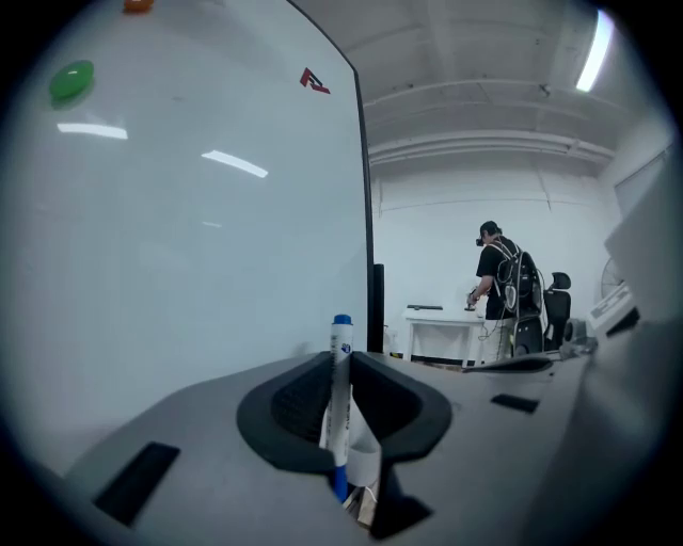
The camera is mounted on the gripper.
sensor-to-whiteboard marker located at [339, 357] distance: 11.1 centimetres
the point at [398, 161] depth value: 224.6 centimetres
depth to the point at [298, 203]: 13.5 centimetres
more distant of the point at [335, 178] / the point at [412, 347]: the point at [412, 347]
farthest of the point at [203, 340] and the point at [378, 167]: the point at [378, 167]
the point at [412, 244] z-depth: 213.5 centimetres
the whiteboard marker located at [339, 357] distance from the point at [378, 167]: 301.5 centimetres
